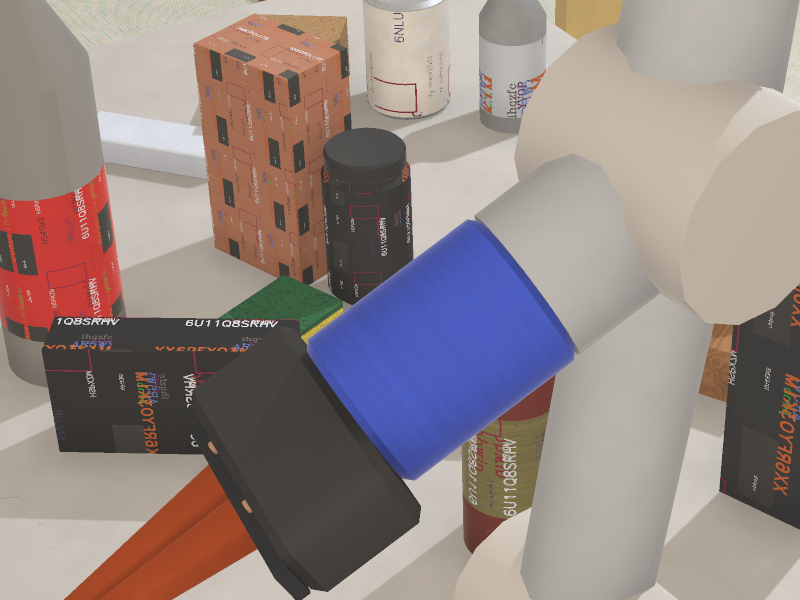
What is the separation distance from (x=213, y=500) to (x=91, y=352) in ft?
1.773

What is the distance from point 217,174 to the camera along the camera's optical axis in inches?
54.90

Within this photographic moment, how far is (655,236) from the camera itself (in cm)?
63.0

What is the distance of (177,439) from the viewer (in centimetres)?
122.5

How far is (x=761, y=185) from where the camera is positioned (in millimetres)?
631

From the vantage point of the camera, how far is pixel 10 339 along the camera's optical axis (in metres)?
1.293

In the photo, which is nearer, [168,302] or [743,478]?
[743,478]

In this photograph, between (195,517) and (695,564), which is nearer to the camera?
(195,517)

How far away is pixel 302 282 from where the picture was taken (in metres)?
1.386

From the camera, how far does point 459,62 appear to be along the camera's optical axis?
1.689m

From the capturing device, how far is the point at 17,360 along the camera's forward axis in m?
1.300

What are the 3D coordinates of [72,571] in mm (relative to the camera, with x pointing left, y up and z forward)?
(204, -169, 1142)

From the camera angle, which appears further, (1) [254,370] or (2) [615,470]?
(2) [615,470]

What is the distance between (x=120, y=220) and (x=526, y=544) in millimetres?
714

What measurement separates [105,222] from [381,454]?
0.654 m

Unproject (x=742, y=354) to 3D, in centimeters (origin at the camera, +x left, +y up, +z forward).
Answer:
(-20.8, -3.3, 111.4)

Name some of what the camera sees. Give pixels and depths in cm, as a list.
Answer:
- box (270, 140): 133.1 cm

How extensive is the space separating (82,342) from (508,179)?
0.453 metres
